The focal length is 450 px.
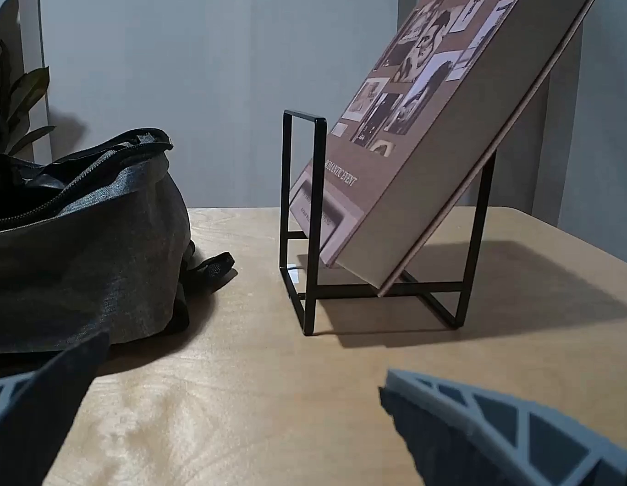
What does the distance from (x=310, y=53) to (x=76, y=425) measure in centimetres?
152.0

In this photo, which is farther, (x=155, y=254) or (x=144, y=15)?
(x=144, y=15)

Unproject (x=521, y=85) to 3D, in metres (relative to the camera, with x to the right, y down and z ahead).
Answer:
(0.119, -0.088, 0.255)

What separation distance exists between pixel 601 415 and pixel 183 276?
0.29m

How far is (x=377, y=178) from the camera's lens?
0.27m

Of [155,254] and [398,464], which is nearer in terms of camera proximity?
[398,464]

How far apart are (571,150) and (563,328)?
5.901 ft

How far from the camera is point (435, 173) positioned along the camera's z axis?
26.2 cm

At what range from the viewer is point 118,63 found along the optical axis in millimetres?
1558

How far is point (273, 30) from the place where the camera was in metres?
1.47

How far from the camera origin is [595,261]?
0.47m

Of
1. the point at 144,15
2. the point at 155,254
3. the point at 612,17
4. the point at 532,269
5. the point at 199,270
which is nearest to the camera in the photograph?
the point at 155,254

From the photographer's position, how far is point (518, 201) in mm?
2083

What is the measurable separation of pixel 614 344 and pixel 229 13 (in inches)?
65.29

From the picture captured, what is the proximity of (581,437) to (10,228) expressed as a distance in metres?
0.23

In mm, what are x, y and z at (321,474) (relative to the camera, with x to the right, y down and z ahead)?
(6, 100, 189)

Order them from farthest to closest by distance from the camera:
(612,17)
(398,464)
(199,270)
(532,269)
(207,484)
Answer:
(612,17) > (532,269) > (199,270) > (398,464) > (207,484)

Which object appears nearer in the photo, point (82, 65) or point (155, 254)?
point (155, 254)

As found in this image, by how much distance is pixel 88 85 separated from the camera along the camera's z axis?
1554 millimetres

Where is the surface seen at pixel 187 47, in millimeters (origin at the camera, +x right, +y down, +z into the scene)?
(-455, -735, 1595)

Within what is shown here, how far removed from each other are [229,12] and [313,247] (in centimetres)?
159.5

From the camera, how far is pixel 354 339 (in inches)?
11.78

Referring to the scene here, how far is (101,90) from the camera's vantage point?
1.57 meters
